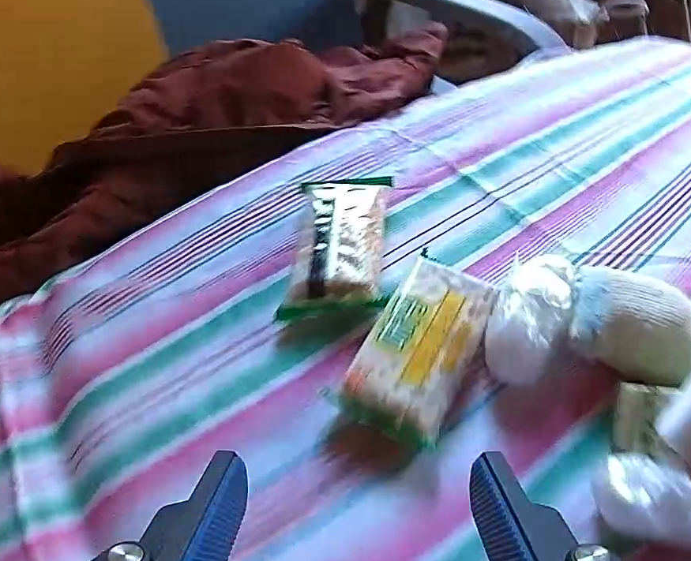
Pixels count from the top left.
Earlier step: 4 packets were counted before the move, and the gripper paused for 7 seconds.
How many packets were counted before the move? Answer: 4 packets
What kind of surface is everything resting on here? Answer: It is a surface covered with a striped cloth in pink, white, green and purple.
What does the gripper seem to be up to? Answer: It seems to be reaching toward some small packaged items, perhaps to pick one up.
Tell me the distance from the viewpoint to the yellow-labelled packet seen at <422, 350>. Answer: 22.5 centimeters.
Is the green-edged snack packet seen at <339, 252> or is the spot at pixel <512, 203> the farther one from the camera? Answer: The spot at pixel <512, 203>.
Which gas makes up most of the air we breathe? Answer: Nitrogen
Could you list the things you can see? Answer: I can see two packets with green ends, some whitish plastic-wrapped items, a reddish-brown cloth, and the two jaws of a gripper.
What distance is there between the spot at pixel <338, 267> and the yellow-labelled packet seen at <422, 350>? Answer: 7.0 centimeters.
